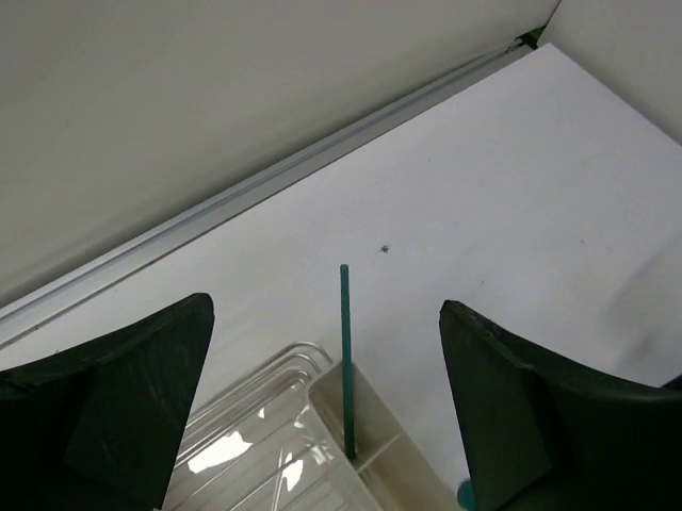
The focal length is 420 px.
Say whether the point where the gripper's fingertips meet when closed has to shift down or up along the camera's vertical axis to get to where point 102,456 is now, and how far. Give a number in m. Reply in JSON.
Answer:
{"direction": "down", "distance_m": 0.023}

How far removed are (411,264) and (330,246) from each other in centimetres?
10.5

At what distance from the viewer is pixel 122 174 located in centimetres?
43.5

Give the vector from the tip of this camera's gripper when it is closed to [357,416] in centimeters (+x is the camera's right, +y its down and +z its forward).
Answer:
(1.9, 10.3, 16.8)

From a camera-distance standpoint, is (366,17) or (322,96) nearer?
(366,17)

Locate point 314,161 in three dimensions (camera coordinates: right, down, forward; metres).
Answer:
(-0.037, -0.139, 0.594)

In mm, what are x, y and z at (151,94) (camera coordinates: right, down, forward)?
(-173, -151, 379)

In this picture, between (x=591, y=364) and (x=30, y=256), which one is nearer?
(x=30, y=256)

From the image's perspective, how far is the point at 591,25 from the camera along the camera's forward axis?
699mm

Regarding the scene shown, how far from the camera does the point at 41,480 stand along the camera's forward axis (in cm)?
7.0

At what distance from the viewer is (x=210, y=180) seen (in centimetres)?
53.7

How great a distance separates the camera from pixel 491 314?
0.513m

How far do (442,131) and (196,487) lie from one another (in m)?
0.559

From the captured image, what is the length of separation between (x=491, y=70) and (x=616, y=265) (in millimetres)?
382

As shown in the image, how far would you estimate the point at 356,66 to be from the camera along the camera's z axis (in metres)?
0.534

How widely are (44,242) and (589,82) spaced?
847 millimetres

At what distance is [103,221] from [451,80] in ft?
1.854

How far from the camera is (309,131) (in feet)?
1.922

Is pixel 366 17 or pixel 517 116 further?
pixel 517 116

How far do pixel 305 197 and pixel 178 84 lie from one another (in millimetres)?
217

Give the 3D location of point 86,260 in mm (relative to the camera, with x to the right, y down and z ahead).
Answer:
(-311, 1, 508)

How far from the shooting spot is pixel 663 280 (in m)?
0.560

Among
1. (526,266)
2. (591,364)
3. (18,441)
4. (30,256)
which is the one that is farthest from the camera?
(526,266)

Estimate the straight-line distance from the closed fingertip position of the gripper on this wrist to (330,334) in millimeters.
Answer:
341

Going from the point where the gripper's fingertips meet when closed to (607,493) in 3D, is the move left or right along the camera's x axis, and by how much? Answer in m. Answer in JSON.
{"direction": "right", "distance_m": 0.045}

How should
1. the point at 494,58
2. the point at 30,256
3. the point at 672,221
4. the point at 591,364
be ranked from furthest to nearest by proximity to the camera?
the point at 494,58 > the point at 672,221 > the point at 591,364 > the point at 30,256

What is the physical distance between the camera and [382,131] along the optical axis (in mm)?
630
